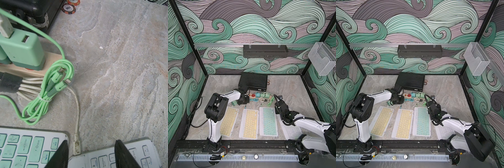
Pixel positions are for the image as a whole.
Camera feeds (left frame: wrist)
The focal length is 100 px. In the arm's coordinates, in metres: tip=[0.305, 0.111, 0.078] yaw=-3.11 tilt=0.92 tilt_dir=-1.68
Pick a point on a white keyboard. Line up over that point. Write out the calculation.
White keyboard: pixel (106, 164)
Going straight down, the gripper lands at: (82, 143)
Gap right in the picture ≈ 0.036 m
Gap up in the picture ≈ -0.026 m
Picture right, in the arm's axes = (cos(yaw), sin(yaw)) = (cos(-3.11), sin(-3.11)) = (-1.000, -0.032)
Picture up, in the arm's axes = (-sin(yaw), cos(yaw)) = (0.032, -1.000)
Move = gap right · picture right + gap up · picture up = 0.036 · (-1.000, -0.032) + (-0.026) · (0.032, -1.000) = (-0.037, 0.025) m
Goal = tip + move = (0.305, 0.111) + (-0.037, 0.025) = (0.268, 0.136) m
Length of the move = √((-0.037)² + 0.025²) = 0.045 m
Lined up before the move (within 0.02 m)? 0.045 ≥ 0.02, so no
